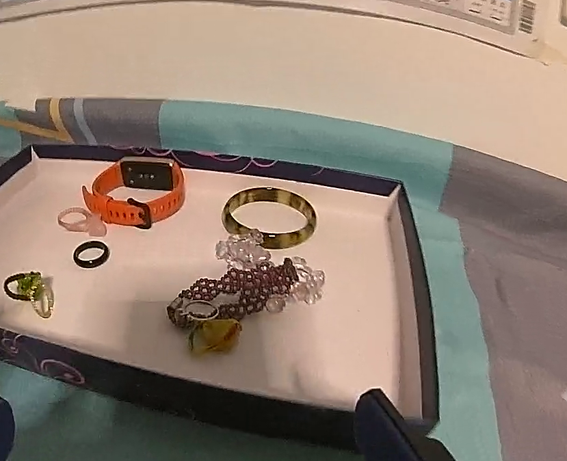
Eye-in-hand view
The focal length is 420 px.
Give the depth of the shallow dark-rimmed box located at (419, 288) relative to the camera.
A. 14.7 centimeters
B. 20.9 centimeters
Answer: B
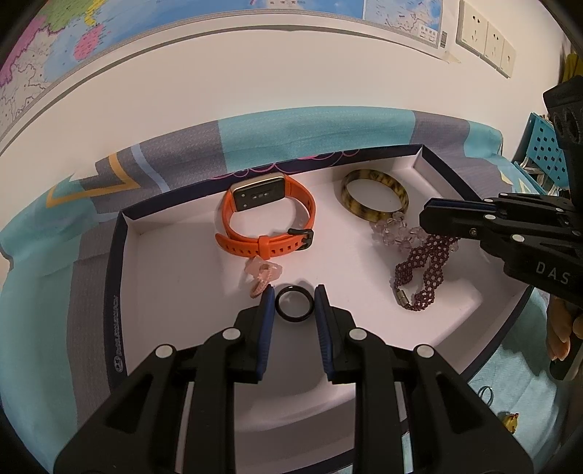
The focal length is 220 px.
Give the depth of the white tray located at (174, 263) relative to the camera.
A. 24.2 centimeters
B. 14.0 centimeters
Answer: B
